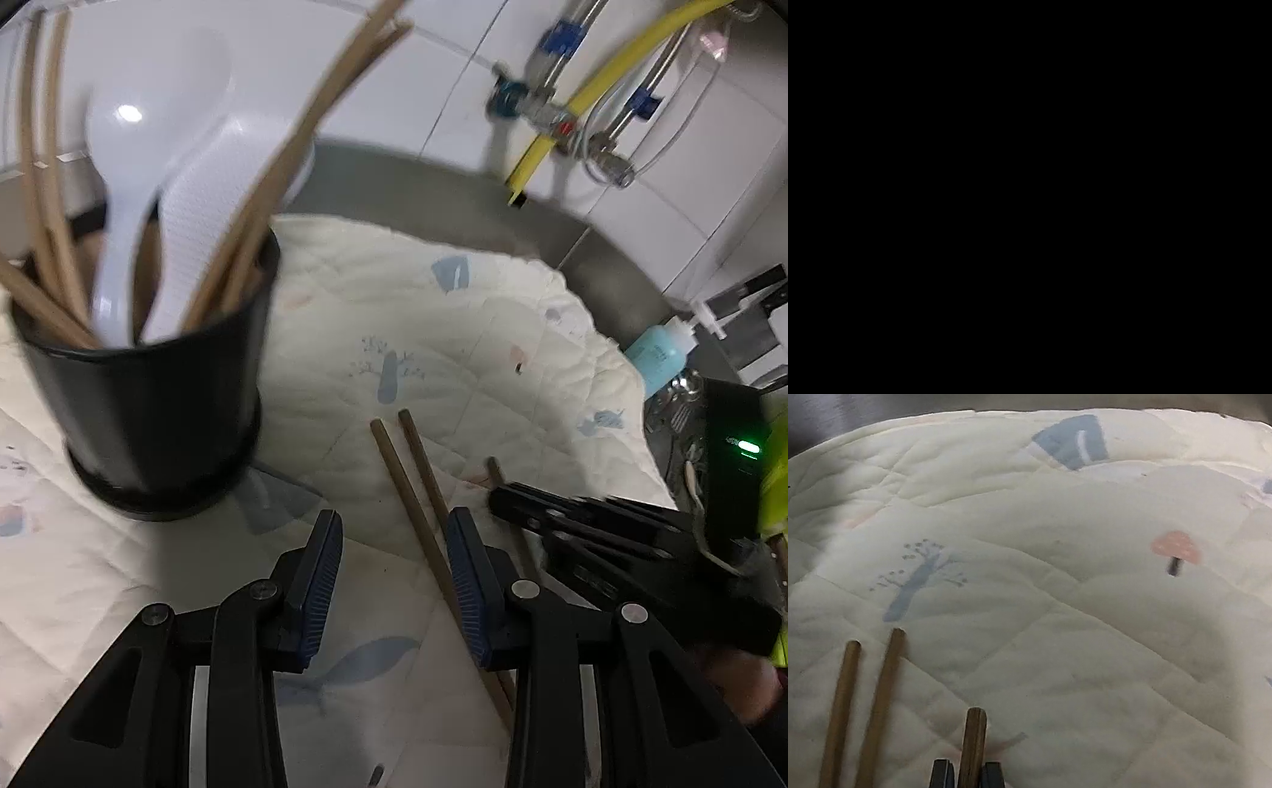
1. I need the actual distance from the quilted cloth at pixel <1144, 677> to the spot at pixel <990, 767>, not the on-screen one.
Approximately 7.3 centimetres.
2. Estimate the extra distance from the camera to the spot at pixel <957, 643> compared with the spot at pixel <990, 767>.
Around 5.4 centimetres deeper.
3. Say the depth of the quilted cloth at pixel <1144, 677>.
That's 14.3 centimetres.
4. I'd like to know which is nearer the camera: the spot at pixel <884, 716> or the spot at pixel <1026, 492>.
The spot at pixel <884, 716> is closer.
